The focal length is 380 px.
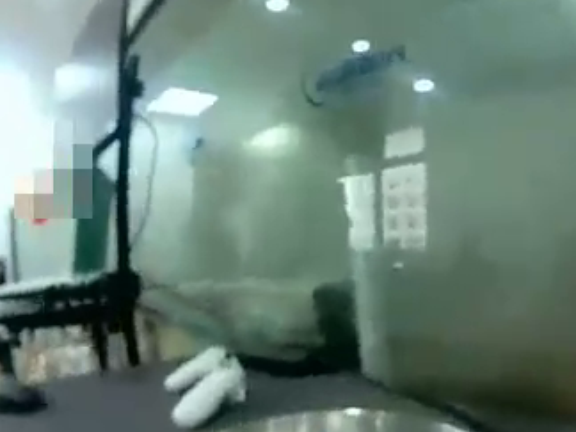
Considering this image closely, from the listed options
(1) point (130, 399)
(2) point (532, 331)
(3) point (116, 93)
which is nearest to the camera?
(2) point (532, 331)

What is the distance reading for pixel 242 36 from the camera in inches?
35.90

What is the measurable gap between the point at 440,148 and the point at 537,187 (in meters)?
0.15

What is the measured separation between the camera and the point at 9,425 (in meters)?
0.34

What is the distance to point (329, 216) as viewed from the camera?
67.3cm

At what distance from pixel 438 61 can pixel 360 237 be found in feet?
1.04

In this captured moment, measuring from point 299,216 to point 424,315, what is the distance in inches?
12.50

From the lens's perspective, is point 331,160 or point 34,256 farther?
point 34,256

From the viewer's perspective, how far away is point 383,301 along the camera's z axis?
58.1 centimetres

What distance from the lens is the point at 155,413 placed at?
434mm

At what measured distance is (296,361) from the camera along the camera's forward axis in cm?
60.2

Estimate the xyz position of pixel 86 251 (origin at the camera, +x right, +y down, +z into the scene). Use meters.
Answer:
(-0.432, 0.057, 0.719)

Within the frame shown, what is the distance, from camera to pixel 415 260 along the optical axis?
1.749 feet

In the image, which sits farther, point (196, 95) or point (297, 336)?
point (196, 95)

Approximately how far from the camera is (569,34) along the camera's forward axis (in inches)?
13.20

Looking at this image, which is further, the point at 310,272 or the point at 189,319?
the point at 189,319

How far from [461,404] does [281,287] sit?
0.44 m

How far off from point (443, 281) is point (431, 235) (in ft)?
0.23

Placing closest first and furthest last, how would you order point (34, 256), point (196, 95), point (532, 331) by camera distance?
point (532, 331) → point (196, 95) → point (34, 256)

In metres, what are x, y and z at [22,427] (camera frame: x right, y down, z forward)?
(-0.367, 0.254, 0.347)

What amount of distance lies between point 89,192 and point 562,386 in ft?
2.94

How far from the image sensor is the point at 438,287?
0.50 metres

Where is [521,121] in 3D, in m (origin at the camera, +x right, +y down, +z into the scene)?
(0.289, -0.135, 0.401)
